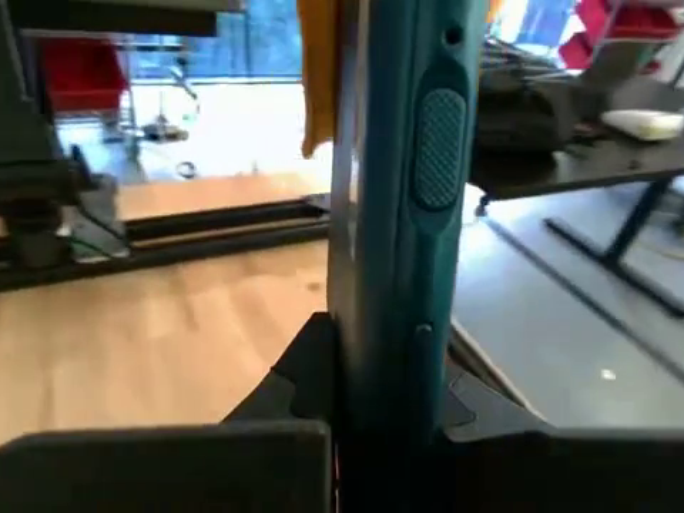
### depth check: the flat teal slab at 394,170 vs the dark frame rail at 148,234, which is farther
the dark frame rail

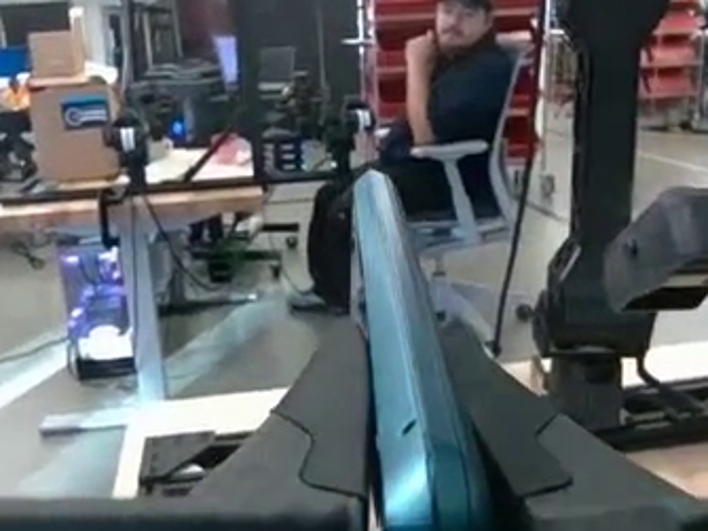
### depth check: the thin teal slab at 398,358 vs point 305,176, which is farther
point 305,176

